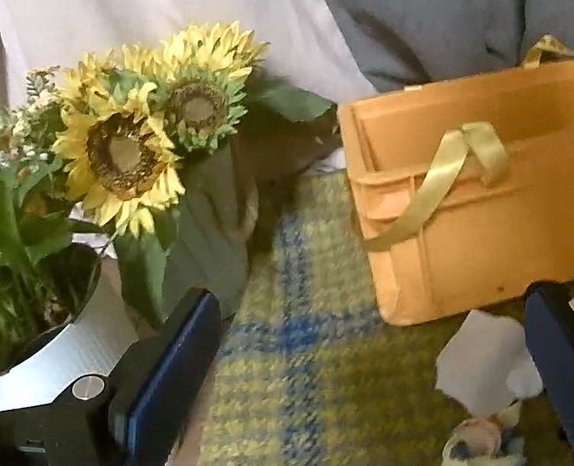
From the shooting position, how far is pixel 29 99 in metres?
0.33

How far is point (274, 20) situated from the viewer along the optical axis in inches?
18.36

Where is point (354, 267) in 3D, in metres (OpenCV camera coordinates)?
(0.065, 0.034, 0.454)

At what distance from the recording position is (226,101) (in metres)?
0.32

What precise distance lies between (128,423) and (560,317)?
0.291 feet

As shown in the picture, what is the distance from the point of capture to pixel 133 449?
0.242 feet

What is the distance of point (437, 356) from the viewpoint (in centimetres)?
33.3

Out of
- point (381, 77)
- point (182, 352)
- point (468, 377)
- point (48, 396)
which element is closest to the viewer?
point (182, 352)

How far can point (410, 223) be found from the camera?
306 mm

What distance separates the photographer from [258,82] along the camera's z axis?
1.564ft

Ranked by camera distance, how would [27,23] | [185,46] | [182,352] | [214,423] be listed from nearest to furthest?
1. [182,352]
2. [214,423]
3. [185,46]
4. [27,23]

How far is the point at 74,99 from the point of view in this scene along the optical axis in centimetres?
30.6

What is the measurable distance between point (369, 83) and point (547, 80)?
22.5 centimetres

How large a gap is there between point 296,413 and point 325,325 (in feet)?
0.31

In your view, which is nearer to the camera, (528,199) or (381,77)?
(528,199)

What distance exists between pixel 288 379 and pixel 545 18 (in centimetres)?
44.4

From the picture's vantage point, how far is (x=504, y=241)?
330 mm

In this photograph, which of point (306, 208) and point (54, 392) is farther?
point (306, 208)

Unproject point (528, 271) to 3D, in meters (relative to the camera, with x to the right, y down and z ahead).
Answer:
(0.195, 0.036, 0.346)

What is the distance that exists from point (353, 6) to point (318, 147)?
6.88 inches

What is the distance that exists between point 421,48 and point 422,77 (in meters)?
0.06

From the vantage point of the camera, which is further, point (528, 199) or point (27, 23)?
point (27, 23)

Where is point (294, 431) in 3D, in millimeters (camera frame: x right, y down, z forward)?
(1, 142, 313)
